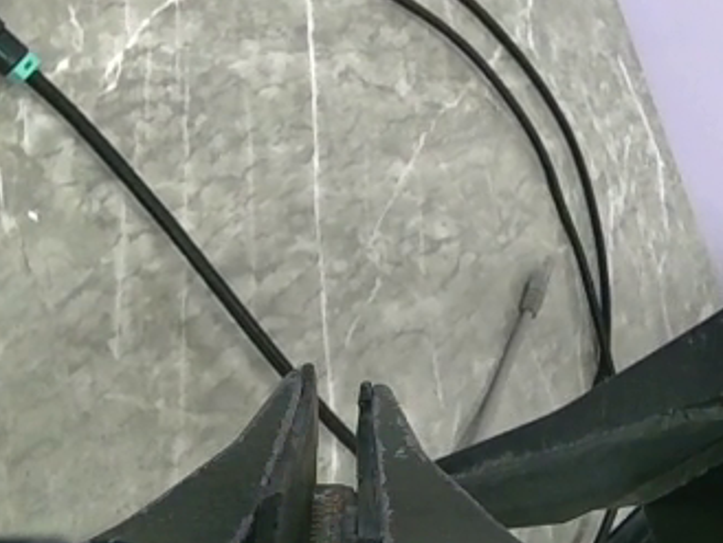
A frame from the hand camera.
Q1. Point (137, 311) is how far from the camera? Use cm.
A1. 33.4

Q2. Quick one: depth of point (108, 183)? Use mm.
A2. 341

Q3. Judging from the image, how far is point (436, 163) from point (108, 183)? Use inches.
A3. 8.4

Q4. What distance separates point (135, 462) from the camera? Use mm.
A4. 316

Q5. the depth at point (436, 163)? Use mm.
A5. 498

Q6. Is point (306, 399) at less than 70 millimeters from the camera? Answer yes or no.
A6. No

